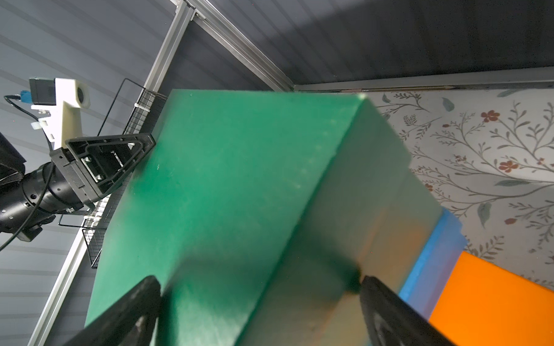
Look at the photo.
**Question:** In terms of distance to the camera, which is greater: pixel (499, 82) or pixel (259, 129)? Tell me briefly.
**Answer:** pixel (499, 82)

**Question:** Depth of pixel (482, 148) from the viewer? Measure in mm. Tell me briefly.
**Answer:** Roughly 321mm from the viewpoint.

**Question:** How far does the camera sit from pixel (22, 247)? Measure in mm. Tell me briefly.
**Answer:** 432mm or so.

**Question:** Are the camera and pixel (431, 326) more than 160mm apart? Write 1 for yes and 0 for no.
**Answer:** 0

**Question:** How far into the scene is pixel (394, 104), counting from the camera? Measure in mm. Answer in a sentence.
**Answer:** I'd estimate 434mm.

